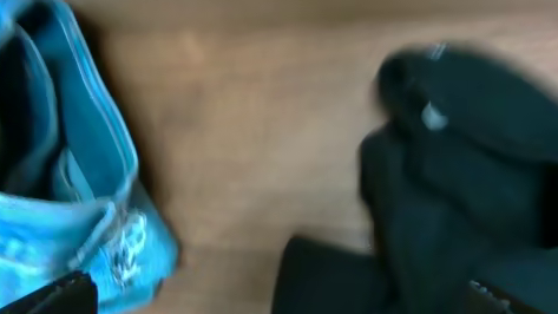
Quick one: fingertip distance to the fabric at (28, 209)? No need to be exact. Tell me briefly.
Around 16 cm, I'd say.
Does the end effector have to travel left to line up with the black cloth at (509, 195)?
No
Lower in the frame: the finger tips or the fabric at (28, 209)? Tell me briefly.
In the frame, the finger tips appear lower than the fabric at (28, 209).
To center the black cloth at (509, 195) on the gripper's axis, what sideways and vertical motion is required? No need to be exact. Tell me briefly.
You'd move 14 cm right and 5 cm down.
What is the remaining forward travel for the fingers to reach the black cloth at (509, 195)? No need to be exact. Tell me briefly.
13 cm along the approach axis.
